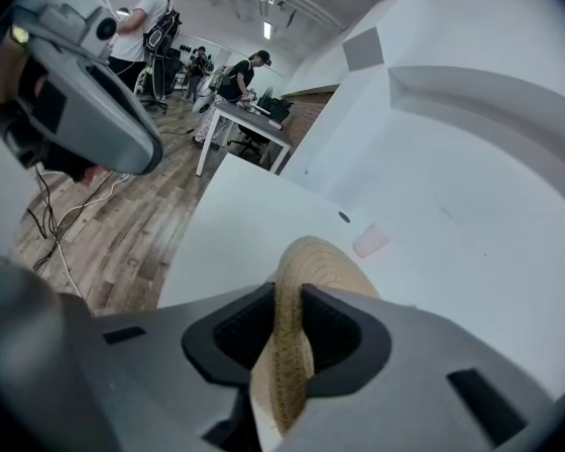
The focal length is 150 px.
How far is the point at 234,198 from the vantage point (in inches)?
13.16

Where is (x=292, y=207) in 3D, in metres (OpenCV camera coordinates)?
(0.028, -0.055, 0.446)

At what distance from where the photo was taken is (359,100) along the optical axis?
550 millimetres

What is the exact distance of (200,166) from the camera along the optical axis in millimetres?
1383

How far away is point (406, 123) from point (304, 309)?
33.40 inches

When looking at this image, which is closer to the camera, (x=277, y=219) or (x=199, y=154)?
(x=277, y=219)

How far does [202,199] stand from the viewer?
276 millimetres

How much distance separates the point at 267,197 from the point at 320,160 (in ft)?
1.72

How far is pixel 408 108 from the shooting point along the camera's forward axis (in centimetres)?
46.5

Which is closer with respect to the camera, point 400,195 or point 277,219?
point 277,219

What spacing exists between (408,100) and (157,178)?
1.91 m

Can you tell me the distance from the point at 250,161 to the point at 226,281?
2.50 meters

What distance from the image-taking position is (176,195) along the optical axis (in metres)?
1.14

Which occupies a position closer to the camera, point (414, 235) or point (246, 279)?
point (246, 279)

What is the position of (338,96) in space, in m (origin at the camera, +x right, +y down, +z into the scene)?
(0.357, -0.822, 0.729)

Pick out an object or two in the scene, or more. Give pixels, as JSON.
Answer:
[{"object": "woven lid", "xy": [313, 257]}]

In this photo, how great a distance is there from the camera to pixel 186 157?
153.1 cm

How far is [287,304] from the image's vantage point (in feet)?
0.34
